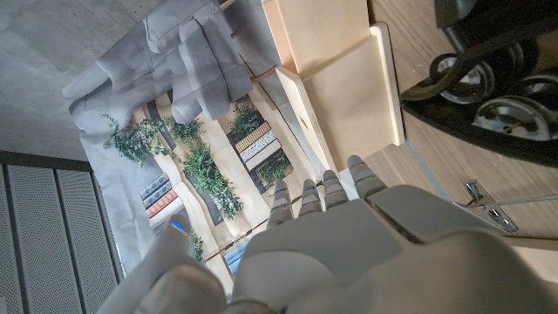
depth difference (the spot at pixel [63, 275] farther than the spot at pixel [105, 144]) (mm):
307
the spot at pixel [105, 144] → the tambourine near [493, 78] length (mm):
976
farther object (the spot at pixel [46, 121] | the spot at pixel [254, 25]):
spot at pixel [46, 121]
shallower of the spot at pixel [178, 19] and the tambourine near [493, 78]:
tambourine near [493, 78]
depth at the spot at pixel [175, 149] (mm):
653
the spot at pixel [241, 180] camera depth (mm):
609
